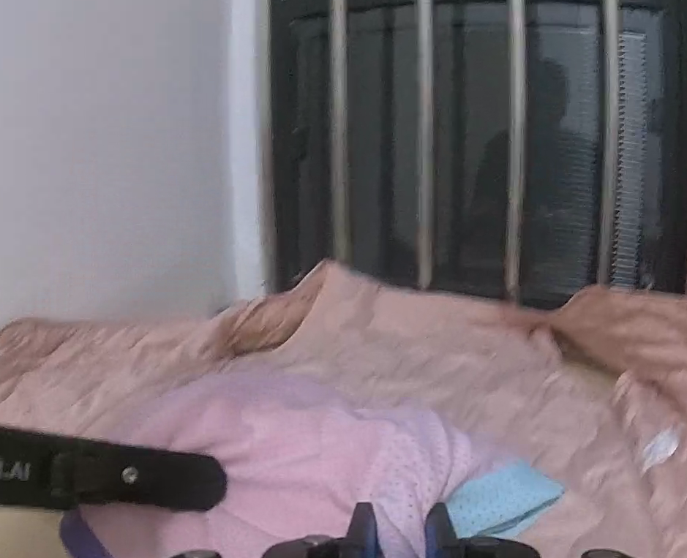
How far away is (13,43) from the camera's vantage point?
54.9cm

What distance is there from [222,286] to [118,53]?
1.572ft

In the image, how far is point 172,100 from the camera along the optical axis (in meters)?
0.849

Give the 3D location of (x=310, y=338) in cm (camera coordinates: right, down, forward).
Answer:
(-4.4, 8.0, 73.2)

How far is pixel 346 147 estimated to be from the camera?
0.818 meters

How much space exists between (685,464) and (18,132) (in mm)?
803

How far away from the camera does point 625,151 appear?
2.386ft

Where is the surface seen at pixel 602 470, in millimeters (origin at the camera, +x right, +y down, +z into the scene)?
(207, 148, 382)

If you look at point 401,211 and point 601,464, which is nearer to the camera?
point 601,464

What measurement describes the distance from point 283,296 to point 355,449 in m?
0.617

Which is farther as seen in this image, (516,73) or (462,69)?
(462,69)

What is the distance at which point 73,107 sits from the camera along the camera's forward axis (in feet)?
2.168

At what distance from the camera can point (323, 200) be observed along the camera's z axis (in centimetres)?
91.3

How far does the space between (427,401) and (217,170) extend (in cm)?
63.5

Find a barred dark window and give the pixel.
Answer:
(548, 115)

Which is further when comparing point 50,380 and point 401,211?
point 401,211

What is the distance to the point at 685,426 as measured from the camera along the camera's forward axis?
1.450 ft

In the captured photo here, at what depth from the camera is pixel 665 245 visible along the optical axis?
28.74 inches
